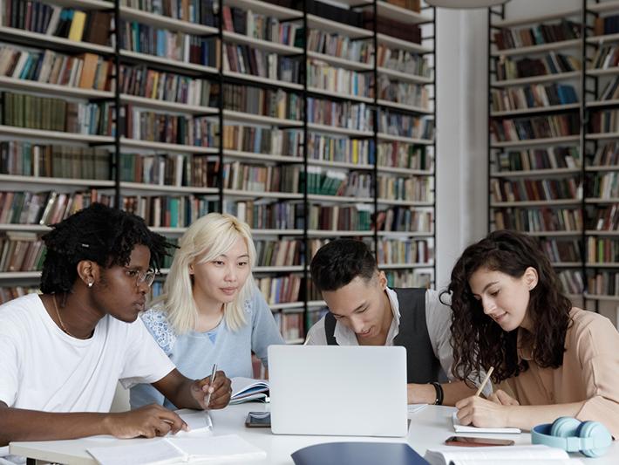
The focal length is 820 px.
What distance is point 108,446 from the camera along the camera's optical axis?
70.4 inches

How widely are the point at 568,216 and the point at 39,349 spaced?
5386 mm

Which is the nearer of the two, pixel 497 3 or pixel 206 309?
pixel 206 309

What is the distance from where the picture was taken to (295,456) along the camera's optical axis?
5.30ft

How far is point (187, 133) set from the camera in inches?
210

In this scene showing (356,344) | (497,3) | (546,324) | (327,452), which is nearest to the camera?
(327,452)

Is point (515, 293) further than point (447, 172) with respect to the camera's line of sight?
No

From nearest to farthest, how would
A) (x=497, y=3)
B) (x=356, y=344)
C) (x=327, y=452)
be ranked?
(x=327, y=452)
(x=356, y=344)
(x=497, y=3)

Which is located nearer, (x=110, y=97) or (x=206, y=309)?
(x=206, y=309)

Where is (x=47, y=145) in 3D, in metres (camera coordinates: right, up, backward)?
(-1.47, 0.49, -4.59)

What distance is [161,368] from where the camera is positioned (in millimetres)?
2340

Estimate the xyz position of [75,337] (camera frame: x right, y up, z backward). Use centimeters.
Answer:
(-62, -28, -217)

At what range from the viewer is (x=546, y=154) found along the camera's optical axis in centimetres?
681

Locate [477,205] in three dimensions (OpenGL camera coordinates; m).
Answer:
(1.51, 0.24, -7.34)

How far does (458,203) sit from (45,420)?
580cm

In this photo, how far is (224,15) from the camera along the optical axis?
5.47 meters

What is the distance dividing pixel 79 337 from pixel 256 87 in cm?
379

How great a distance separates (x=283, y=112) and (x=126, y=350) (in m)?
3.79

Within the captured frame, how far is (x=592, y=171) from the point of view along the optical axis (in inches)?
258

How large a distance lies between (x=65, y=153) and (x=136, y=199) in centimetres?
53

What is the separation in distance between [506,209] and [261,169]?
2488 millimetres

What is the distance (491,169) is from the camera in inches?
285

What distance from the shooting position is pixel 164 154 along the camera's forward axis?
522cm
